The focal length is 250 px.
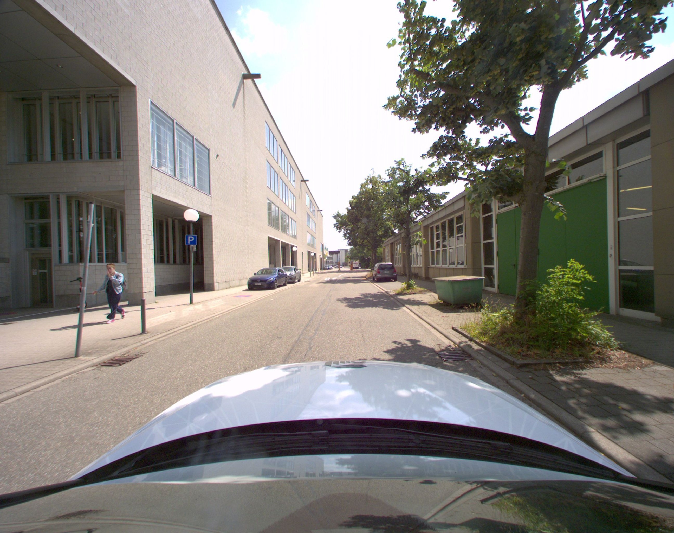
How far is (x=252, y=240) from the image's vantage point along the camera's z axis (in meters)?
22.8

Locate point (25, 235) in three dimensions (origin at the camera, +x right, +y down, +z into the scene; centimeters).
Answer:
(-1377, -125, 1098)

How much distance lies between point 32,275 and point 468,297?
58.5 ft

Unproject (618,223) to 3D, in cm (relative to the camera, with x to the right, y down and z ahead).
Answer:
(681, -101, 620)

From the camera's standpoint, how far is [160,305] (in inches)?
414

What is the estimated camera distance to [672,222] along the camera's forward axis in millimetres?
4708

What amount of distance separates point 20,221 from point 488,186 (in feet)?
58.1

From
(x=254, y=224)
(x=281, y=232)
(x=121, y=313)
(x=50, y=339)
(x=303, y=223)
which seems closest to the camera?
(x=50, y=339)

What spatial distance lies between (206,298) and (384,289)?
9.41 metres

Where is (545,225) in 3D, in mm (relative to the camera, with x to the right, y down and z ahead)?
(6686, -1288, 8292)

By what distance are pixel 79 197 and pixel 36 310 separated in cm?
483

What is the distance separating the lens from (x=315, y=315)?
7.61 m

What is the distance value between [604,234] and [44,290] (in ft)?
68.2

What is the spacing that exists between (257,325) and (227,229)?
531 inches

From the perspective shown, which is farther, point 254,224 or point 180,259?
point 254,224

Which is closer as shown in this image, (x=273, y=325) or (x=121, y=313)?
(x=273, y=325)

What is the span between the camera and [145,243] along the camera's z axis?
10641mm

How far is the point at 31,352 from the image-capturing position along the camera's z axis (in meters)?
4.89

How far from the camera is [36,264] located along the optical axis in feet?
36.6

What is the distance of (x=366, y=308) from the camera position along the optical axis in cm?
868

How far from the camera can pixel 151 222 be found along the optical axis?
36.0 ft

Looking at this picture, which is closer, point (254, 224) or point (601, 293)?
point (601, 293)

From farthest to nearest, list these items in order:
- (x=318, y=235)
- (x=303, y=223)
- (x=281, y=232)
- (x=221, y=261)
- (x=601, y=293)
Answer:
(x=318, y=235)
(x=303, y=223)
(x=281, y=232)
(x=221, y=261)
(x=601, y=293)
